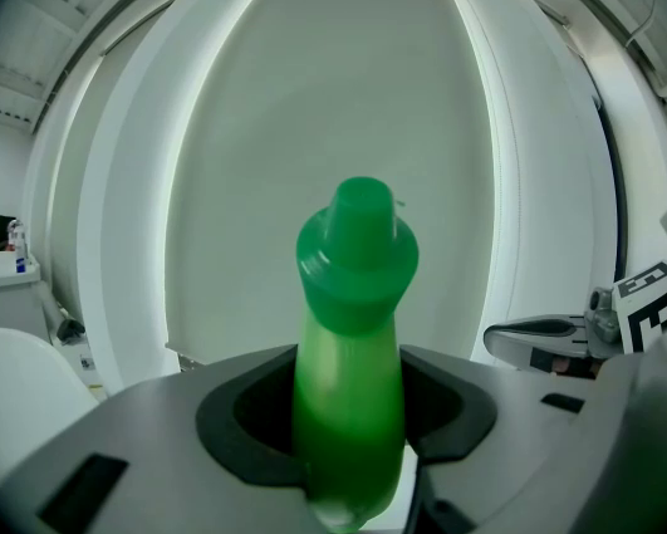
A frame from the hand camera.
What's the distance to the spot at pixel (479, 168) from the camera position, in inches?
11.9 inches
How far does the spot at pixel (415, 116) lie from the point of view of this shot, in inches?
12.1 inches
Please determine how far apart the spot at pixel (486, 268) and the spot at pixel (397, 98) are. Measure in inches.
16.2 inches
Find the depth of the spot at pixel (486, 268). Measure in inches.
12.8 inches
